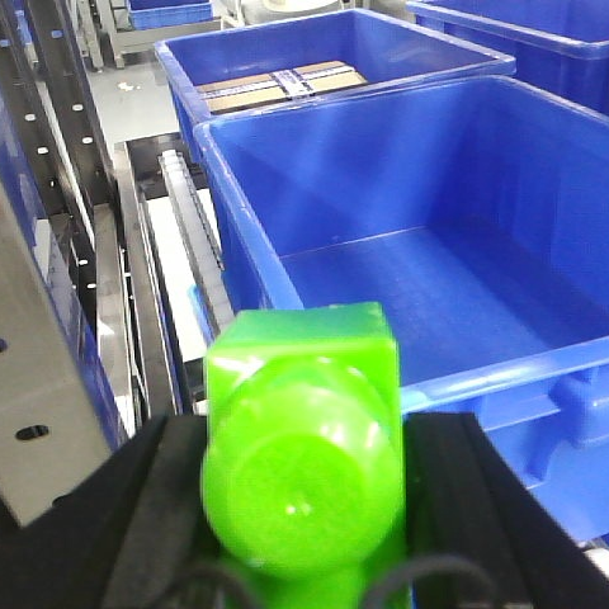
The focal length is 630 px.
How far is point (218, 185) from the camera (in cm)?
46.3
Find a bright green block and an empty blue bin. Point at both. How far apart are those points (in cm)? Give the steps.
Bright green block: at (301, 458), depth ~ 8.4 cm
Empty blue bin: at (445, 274), depth ~ 61.1 cm
Gap across the image ~ 14.3 cm
Depth gap = 61.1 - 8.4 = 52.7 cm
Straight-line distance = sqrt(gap across the image**2 + depth gap**2) = sqrt(14.3**2 + 52.7**2) = 54.6 cm
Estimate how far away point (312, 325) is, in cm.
10.8
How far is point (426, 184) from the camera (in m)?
0.670
